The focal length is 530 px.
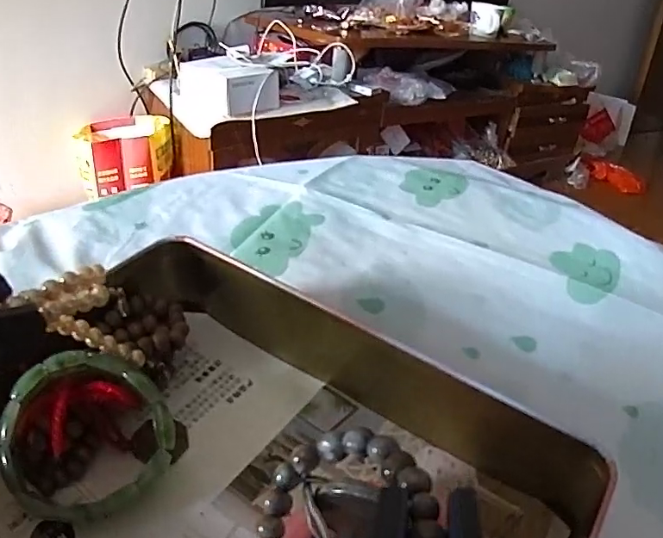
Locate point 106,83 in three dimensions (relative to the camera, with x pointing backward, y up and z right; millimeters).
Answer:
(-1280, 516, -614)

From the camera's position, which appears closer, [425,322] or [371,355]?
[371,355]

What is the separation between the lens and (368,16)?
1.271 meters

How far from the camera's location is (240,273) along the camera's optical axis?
0.689 ft

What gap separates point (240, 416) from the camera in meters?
0.203

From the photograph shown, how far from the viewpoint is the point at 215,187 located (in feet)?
1.133

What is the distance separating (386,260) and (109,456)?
6.93 inches

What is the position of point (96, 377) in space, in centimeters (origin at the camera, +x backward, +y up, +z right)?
(-17.3, -3.5, -8.5)

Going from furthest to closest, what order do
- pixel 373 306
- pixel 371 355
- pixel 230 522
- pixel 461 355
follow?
pixel 373 306 → pixel 461 355 → pixel 371 355 → pixel 230 522

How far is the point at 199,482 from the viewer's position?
177mm

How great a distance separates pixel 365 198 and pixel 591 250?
0.149 meters

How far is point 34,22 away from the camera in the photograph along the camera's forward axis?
1075 millimetres

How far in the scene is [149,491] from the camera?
0.173 m

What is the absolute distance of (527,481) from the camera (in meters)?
0.168

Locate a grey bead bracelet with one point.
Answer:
[343, 452]

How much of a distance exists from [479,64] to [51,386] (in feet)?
5.499

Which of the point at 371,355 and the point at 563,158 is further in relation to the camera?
the point at 563,158

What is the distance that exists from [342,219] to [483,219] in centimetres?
8.9
